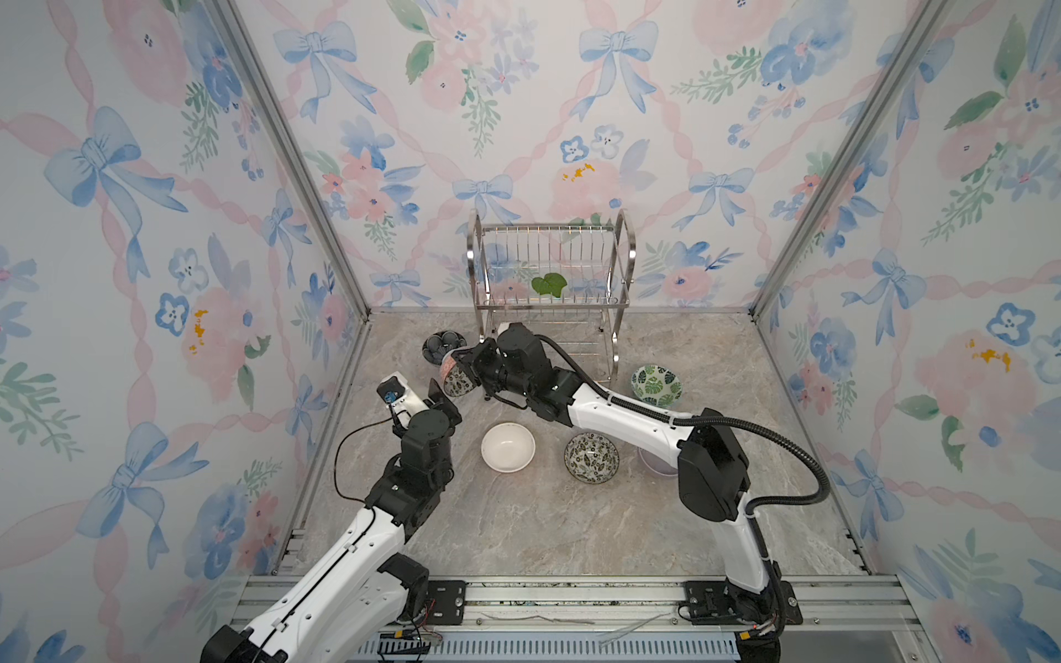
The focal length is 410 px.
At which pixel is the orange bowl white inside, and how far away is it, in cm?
(508, 447), 93.1 cm
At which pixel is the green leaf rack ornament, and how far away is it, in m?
(552, 282), 0.903 m
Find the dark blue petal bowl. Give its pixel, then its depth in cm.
(441, 341), 110.8 cm
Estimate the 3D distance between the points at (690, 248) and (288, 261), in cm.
98.7
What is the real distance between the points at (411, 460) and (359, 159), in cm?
71.3
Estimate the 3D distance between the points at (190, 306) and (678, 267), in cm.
107.7
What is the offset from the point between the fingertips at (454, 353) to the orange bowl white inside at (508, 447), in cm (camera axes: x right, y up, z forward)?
9.8, -21.1, 12.1
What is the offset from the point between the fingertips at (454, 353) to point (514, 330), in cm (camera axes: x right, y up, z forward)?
12.6, 3.9, -14.7
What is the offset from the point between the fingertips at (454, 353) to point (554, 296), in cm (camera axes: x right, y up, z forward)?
19.9, 12.1, 6.7
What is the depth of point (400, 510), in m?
0.553
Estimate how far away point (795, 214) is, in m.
1.024
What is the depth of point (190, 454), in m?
0.633
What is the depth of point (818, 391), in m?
1.008
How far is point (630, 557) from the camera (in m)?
0.810
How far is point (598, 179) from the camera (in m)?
0.964
